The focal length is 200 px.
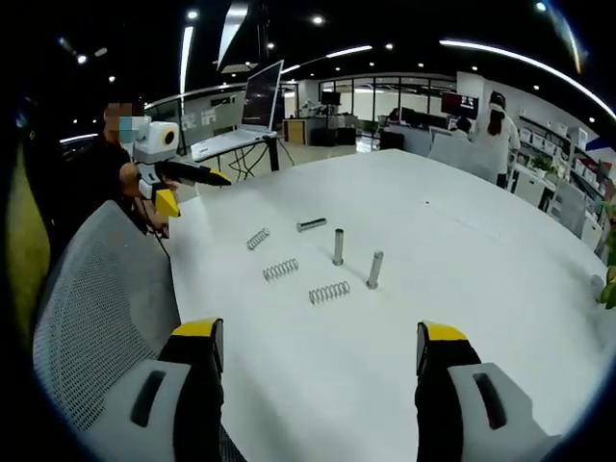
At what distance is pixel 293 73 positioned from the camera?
15.248 ft

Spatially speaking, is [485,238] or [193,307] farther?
[485,238]

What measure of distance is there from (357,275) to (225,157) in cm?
355.6

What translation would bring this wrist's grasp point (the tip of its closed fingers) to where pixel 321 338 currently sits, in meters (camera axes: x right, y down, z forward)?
(0.002, 0.055, 0.084)

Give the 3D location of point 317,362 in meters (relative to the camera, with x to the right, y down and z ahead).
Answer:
(0.001, 0.134, 0.185)

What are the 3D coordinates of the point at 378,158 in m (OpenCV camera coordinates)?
(0.290, -0.359, 0.875)

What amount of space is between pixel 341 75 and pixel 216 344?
22.153ft

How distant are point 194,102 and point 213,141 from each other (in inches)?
221.17

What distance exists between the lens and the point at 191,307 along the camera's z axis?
23.8cm

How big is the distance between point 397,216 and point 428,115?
209.51 inches

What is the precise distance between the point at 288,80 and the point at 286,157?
316.2cm

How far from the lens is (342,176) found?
2.108ft

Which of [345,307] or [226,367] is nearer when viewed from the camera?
[226,367]

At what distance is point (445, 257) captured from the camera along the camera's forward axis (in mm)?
309

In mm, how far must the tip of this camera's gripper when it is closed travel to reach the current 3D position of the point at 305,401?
102

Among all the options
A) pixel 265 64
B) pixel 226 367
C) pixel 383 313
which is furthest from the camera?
pixel 265 64

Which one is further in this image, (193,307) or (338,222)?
(338,222)

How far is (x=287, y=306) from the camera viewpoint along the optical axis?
0.248m

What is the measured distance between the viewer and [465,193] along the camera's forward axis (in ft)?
1.825

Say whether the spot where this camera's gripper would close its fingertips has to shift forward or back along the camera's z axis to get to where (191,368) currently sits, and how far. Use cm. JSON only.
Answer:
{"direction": "back", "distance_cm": 6.7}

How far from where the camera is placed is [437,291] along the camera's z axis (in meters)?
0.252

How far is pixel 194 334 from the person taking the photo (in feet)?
0.268

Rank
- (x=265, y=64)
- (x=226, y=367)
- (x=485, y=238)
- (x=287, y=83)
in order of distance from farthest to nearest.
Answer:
(x=287, y=83) → (x=265, y=64) → (x=485, y=238) → (x=226, y=367)

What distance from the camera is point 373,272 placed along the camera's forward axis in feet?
0.835

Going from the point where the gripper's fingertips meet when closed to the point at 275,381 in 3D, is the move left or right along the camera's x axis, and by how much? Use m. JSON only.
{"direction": "left", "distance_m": 0.046}

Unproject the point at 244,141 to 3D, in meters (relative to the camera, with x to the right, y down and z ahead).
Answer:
(-0.212, -0.279, 0.533)

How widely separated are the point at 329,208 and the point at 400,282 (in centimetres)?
24.5
